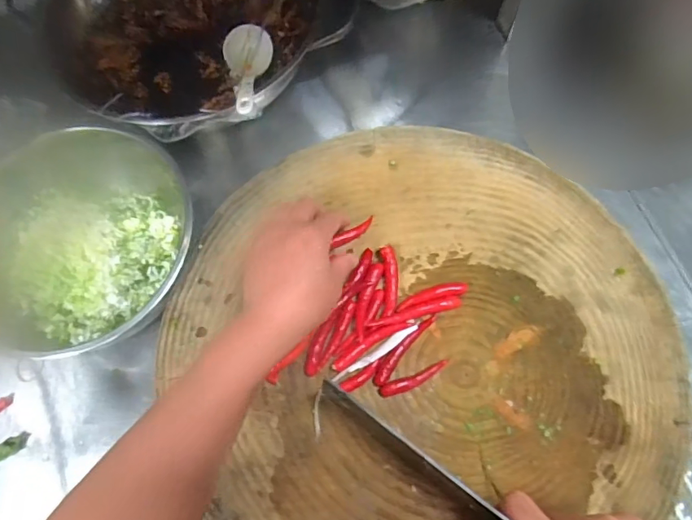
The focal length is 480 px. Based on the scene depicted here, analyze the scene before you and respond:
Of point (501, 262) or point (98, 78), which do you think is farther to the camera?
point (98, 78)

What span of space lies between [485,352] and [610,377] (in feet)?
0.35

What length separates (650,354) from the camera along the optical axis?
17.23 inches

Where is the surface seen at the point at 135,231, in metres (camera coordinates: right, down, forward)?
(-0.236, -0.031, 0.532)

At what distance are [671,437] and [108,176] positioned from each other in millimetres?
619

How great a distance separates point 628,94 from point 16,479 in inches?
36.18

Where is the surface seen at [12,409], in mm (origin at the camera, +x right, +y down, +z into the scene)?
(-356, 159, 498)

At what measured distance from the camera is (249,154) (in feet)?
2.20

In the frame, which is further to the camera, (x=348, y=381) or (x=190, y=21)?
(x=190, y=21)

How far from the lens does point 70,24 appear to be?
560 mm

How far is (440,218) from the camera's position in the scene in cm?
48.6

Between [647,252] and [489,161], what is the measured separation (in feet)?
0.74

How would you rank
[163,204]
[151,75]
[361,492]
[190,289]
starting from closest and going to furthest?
[361,492], [190,289], [163,204], [151,75]

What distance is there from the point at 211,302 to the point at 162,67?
1.228 feet

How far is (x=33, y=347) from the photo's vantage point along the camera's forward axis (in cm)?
50.3

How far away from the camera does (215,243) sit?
0.47 m

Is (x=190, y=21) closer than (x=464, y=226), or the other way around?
(x=464, y=226)

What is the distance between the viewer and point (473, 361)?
441 millimetres

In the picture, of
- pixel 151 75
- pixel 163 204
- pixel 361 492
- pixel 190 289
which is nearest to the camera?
pixel 361 492

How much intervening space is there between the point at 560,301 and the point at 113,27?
65.2 cm

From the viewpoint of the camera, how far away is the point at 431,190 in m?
0.50

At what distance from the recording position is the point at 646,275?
0.46 metres

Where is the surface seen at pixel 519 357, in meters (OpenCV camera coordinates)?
(0.155, 0.087, 0.441)
